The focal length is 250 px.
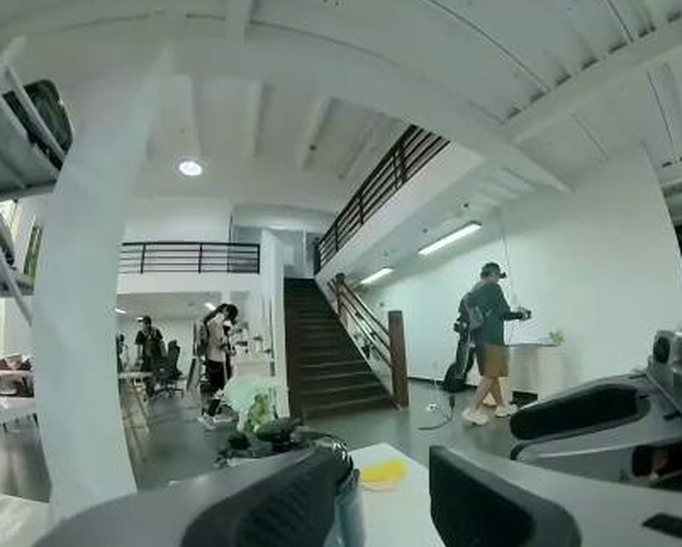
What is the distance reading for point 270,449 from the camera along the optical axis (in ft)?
1.273

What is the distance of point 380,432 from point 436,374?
2294 millimetres

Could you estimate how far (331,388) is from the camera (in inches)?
126.23

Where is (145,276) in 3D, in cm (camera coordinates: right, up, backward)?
(-496.7, 10.6, -591.4)

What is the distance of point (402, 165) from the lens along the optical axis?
3.499m

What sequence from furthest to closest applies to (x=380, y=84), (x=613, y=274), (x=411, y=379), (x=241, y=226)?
(x=241, y=226) > (x=411, y=379) > (x=613, y=274) > (x=380, y=84)

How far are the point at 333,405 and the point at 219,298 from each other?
4886 millimetres

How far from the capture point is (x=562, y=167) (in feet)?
7.137

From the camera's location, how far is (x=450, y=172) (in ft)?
7.882

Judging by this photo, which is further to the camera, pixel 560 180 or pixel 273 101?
pixel 273 101

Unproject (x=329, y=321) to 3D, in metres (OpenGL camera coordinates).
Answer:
(-0.232, -0.962, -5.096)

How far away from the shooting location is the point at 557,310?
2.293 metres

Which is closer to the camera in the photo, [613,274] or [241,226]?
[613,274]

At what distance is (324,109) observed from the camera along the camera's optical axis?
17.738 ft

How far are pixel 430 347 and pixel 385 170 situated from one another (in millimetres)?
3093

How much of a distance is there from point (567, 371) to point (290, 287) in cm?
604.3

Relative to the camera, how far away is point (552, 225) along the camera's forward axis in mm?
2467
